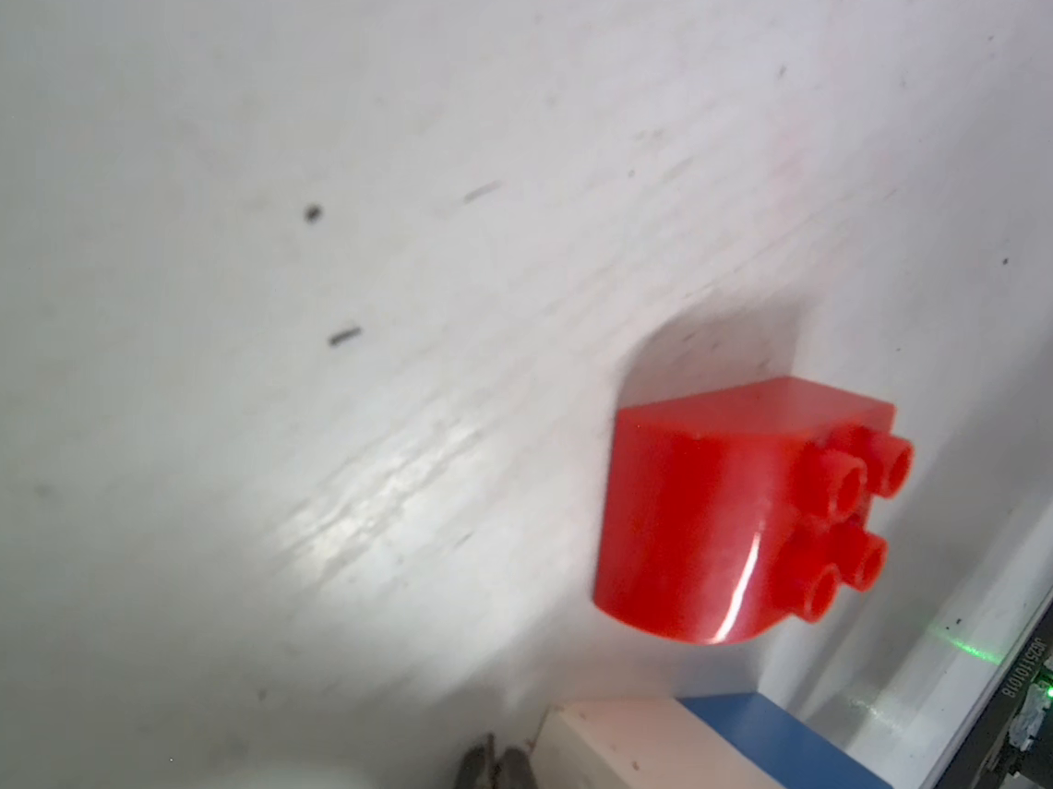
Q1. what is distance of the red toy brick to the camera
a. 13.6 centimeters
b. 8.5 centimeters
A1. b. 8.5 centimeters

